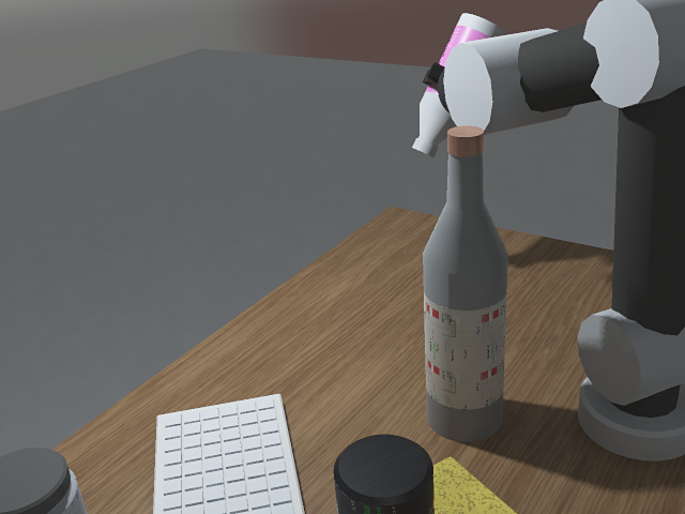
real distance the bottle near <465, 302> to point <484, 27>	14.9 inches.
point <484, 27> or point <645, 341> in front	Point <645, 341>.
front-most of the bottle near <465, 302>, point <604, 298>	The bottle near <465, 302>.
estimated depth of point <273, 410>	30.0 inches.
